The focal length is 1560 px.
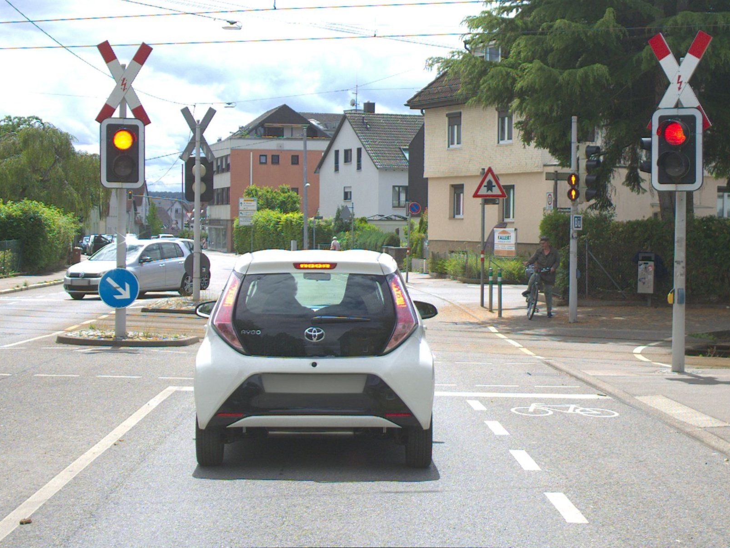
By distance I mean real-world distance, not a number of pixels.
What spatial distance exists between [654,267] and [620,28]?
5.80 metres

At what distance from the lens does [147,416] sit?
45.3ft

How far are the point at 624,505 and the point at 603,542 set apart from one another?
1.39 meters

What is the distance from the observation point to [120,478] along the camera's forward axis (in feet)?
33.3

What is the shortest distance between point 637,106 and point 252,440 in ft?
81.8

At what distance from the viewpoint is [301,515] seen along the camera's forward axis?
28.9 feet

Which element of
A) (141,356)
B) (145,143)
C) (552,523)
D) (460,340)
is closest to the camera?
(552,523)

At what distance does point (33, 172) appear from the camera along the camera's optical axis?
3024 inches

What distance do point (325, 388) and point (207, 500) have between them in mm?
1374

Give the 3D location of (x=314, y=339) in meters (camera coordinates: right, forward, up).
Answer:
(-0.33, 10.22, -0.43)

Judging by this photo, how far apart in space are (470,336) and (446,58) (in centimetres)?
810

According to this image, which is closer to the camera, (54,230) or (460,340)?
(460,340)

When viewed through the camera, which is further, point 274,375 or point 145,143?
point 145,143

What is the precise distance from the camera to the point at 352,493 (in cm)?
962

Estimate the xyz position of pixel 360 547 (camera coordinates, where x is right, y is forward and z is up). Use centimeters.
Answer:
(-2, 788, -137)

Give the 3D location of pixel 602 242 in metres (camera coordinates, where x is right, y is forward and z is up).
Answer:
(5.21, 34.38, 0.68)

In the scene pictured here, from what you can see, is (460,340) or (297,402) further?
(460,340)

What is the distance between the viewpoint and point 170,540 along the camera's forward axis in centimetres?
802

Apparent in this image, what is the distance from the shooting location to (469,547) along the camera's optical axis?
7.99 meters

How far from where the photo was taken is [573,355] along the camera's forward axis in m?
24.2

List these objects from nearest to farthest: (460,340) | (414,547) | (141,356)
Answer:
(414,547), (141,356), (460,340)

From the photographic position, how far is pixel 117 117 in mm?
22837

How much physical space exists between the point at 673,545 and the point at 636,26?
28.7 m
